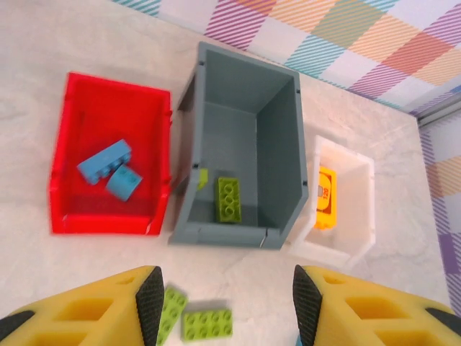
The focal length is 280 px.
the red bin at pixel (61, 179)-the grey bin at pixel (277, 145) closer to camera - The red bin.
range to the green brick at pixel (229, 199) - 41 cm.
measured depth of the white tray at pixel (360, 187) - 47 cm.
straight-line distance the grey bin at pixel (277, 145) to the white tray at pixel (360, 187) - 17 cm.
